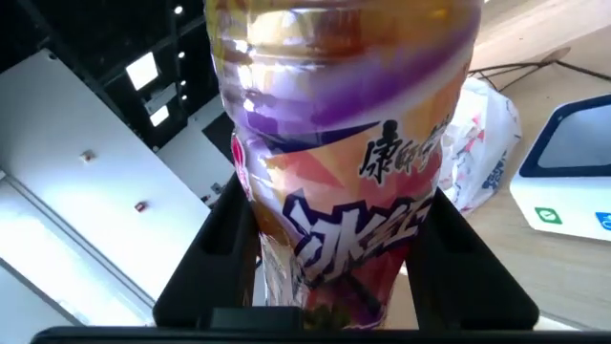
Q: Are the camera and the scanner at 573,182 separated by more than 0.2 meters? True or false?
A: true
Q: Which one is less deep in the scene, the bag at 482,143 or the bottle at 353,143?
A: the bottle
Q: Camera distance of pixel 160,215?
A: 318.7 centimeters
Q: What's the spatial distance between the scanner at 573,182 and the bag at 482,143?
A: 16.0 centimeters
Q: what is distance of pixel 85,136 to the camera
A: 325.2 centimeters
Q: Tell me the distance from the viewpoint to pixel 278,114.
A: 6.4 centimeters
